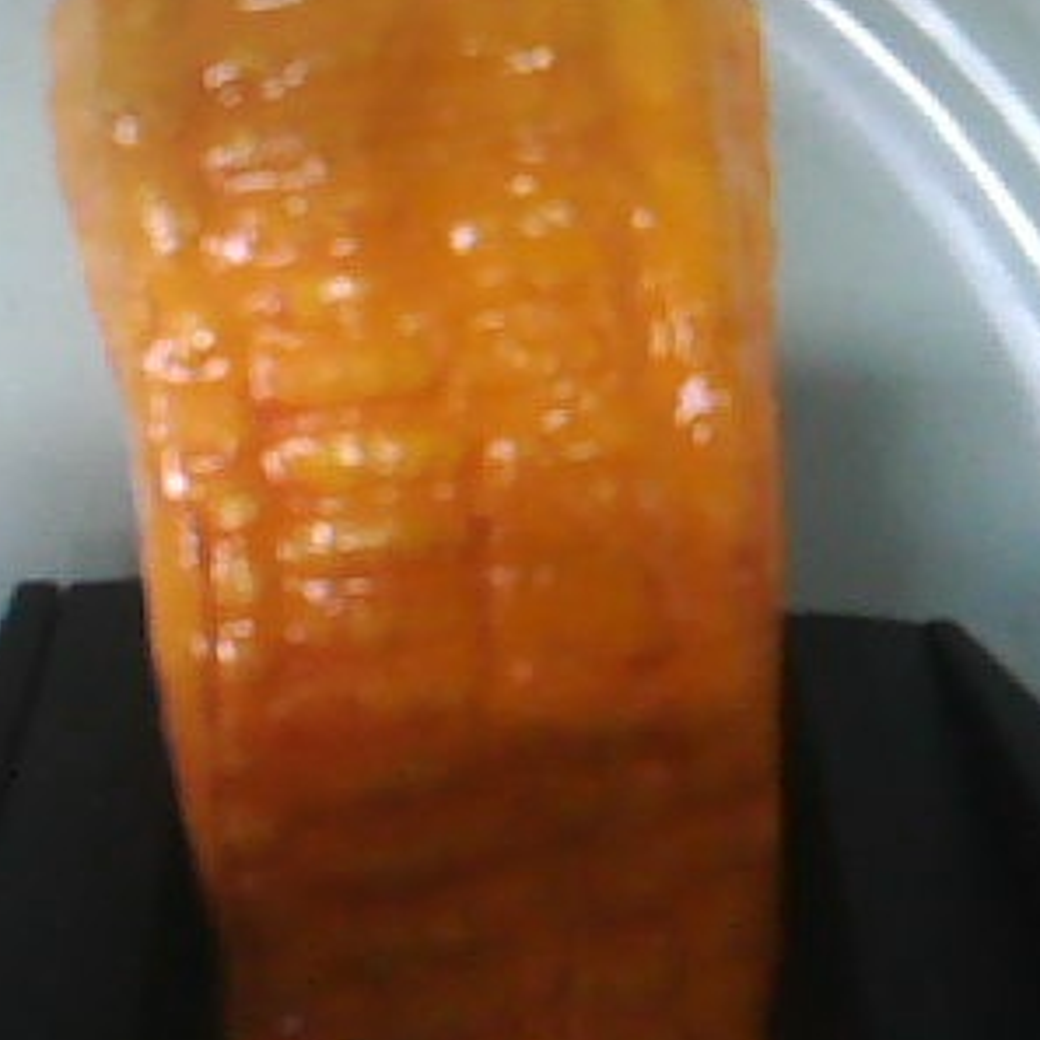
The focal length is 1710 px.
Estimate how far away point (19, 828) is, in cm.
8.9
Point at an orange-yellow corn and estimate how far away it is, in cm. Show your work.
Position in the image: (407, 99)
Opposite edges: (142, 491), (776, 470)
Apparent span = sqrt((776 - 142)^2 + (491 - 470)^2) = 634 px
Physical span ≈ 3.5 cm
Depth = focal length * physical span / apparent span = 1710 * 3.5 / 634 = 9.4 cm
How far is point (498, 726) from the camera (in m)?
0.090
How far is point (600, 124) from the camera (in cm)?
9.1
